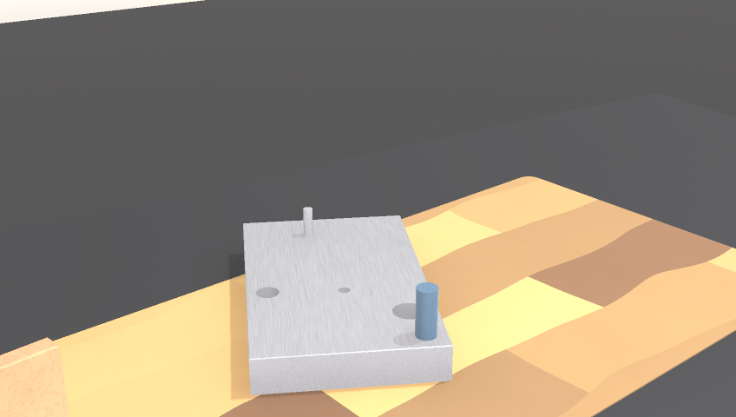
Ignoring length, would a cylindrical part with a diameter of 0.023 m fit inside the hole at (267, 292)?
Nope.
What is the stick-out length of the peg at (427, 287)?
0.028 m.
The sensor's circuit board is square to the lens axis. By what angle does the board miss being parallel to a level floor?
67 deg.
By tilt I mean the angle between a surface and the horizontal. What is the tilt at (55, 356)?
90 deg.
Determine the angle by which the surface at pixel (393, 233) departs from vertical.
90 deg.
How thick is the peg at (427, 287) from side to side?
0.012 m.
